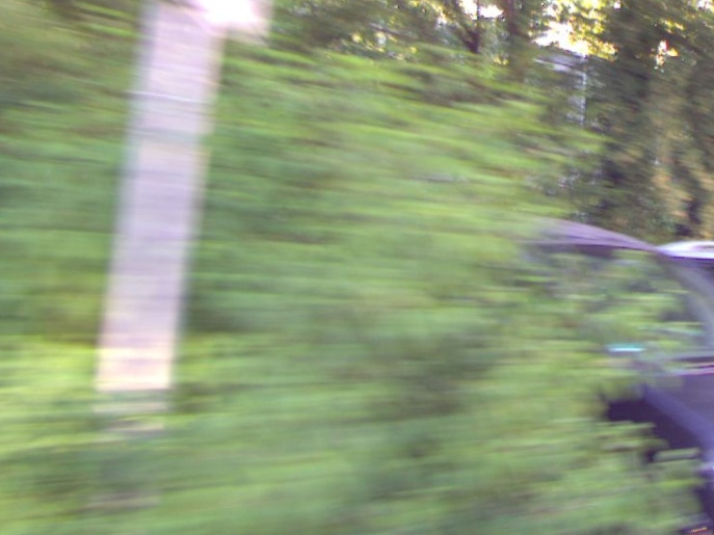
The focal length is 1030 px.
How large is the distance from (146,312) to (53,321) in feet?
1.43

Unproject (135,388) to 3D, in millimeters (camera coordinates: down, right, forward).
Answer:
(299, -560, 2726)

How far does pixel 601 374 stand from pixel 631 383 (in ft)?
1.67

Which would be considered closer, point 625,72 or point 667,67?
point 667,67

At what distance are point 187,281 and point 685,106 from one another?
27.0ft

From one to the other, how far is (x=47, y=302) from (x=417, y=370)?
3.21ft

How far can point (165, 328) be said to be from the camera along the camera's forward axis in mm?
2462

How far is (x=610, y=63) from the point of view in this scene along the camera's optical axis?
10.2 m

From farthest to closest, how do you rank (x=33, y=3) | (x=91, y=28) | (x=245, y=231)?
(x=91, y=28), (x=33, y=3), (x=245, y=231)

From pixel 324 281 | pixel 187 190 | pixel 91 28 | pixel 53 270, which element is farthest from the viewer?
pixel 91 28

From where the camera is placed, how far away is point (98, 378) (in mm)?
2935

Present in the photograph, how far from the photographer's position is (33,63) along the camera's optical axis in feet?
17.2

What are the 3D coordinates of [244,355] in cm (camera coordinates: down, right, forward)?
(19, -24, 232)

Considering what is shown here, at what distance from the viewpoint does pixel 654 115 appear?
8626mm

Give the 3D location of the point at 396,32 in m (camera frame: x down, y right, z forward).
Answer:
(-0.73, 0.14, 3.37)

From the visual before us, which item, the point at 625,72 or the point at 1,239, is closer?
the point at 1,239

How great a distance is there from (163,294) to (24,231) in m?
0.38

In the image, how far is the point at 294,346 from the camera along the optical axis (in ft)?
7.32

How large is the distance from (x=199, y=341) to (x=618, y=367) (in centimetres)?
143

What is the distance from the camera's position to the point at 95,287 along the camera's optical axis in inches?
101

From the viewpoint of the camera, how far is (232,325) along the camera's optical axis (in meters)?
2.53

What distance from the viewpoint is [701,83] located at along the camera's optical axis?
938cm

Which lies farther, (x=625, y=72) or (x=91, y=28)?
(x=625, y=72)
